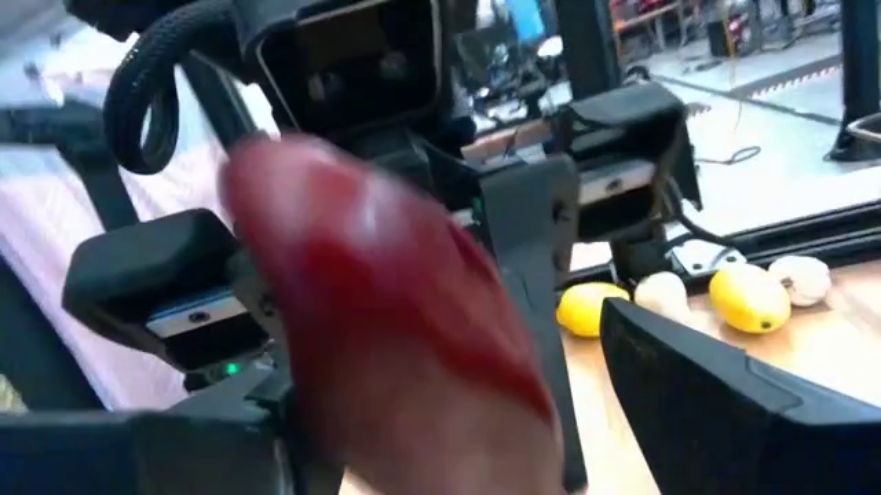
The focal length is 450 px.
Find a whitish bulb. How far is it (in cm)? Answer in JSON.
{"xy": [803, 274], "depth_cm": 36.1}
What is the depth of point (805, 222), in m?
0.441
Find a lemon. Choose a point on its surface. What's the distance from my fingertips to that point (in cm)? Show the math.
Where the fingertips would meet: pixel (483, 323), depth ≈ 10.9 cm
Lemon: pixel (748, 294), depth ≈ 35.9 cm
Ahead = object depth - fingertip depth = 35.9 - 10.9 = 25.0 cm
Right of the fingertips ≈ 23.8 cm
Down from the fingertips ≈ 2.0 cm
Distance = √(ahead² + right² + down²) = √(25.0² + 23.8² + 2.0²) = 34.6 cm
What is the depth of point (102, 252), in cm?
12.3
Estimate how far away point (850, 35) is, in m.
2.182
